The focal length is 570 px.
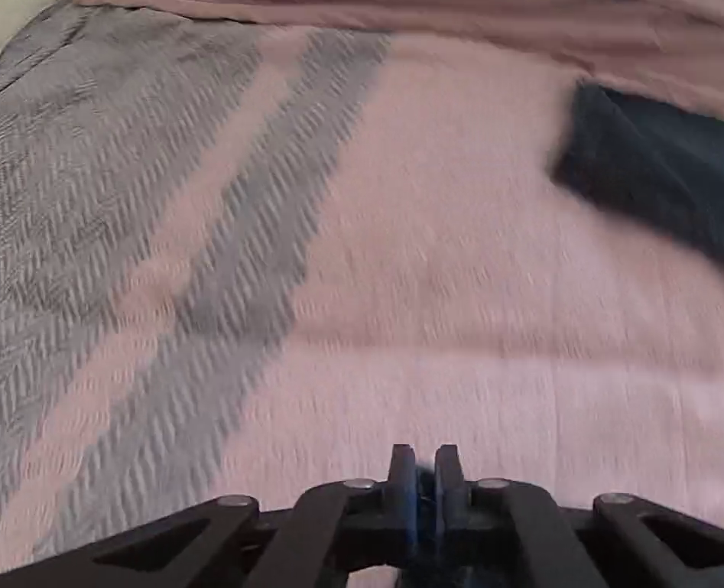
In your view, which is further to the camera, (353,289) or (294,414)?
(353,289)

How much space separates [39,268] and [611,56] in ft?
1.621

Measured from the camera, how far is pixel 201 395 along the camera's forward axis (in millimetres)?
257

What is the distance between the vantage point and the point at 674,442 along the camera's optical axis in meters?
0.239

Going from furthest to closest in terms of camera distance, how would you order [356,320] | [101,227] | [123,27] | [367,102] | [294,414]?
[123,27]
[367,102]
[101,227]
[356,320]
[294,414]

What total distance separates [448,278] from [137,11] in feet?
1.411

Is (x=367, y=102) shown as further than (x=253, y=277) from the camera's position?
Yes

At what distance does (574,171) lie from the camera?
0.359 metres

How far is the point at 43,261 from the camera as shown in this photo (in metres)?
0.317

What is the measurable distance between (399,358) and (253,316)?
7.9cm

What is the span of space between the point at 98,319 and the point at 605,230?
30.1 centimetres

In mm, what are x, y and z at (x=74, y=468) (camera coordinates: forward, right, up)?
(229, -133, -76)

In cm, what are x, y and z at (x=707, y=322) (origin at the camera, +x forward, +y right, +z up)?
(28.8, 19.9, -1.5)

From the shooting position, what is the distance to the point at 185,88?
16.68 inches

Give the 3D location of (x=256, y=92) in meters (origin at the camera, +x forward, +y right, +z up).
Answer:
(0.417, -0.083, 0.154)

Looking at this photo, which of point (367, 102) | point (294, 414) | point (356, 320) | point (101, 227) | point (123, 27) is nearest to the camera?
point (294, 414)

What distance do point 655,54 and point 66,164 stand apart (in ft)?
1.668

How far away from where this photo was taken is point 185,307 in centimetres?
29.5

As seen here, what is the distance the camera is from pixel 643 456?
23.5 cm

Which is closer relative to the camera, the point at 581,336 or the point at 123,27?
the point at 581,336

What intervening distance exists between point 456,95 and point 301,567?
0.394 m

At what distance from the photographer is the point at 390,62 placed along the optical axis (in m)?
0.438

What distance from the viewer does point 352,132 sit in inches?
15.03
